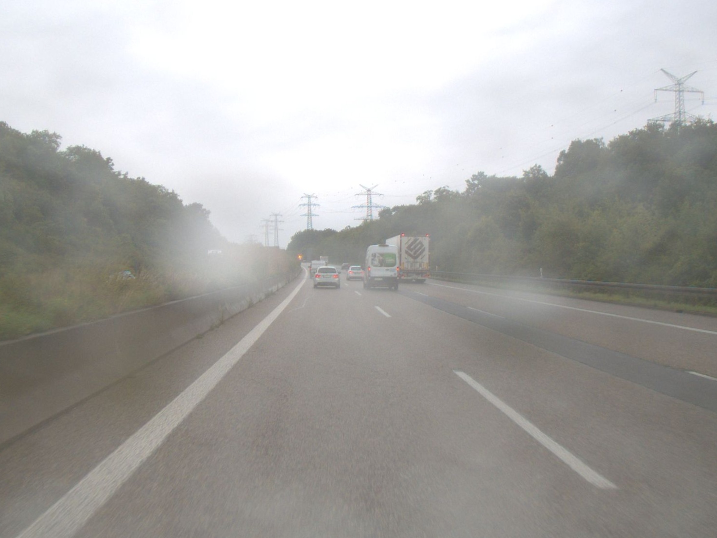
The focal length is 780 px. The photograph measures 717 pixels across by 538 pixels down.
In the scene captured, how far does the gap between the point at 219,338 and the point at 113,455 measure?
33.1 feet

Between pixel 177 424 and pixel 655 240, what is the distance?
120 feet

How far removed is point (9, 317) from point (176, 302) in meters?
7.38

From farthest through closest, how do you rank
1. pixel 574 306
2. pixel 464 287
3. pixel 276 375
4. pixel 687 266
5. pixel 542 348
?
1. pixel 464 287
2. pixel 687 266
3. pixel 574 306
4. pixel 542 348
5. pixel 276 375

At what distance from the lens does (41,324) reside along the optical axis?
26.6ft

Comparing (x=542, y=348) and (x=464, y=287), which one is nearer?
(x=542, y=348)

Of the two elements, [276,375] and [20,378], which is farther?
[276,375]

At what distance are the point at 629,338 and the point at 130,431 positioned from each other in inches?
504

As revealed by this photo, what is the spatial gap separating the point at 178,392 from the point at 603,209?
49.6 m

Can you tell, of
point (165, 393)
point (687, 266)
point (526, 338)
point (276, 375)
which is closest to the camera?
point (165, 393)

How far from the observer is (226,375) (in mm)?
10994

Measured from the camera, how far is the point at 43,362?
761cm

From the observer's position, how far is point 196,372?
36.6ft

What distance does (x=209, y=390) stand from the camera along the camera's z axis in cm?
968

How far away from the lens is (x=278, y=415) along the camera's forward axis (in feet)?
26.1

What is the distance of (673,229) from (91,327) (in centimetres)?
3569

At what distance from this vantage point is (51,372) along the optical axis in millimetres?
7825

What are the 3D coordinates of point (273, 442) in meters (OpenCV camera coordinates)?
(-0.73, 1.43, 6.77)

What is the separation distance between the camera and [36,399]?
734 centimetres

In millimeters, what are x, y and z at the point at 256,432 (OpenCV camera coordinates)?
(-941, 1439, 7226)

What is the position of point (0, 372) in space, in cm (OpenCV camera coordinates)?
(-315, 87, 687)

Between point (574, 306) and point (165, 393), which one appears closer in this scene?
point (165, 393)

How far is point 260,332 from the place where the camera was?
17694 mm
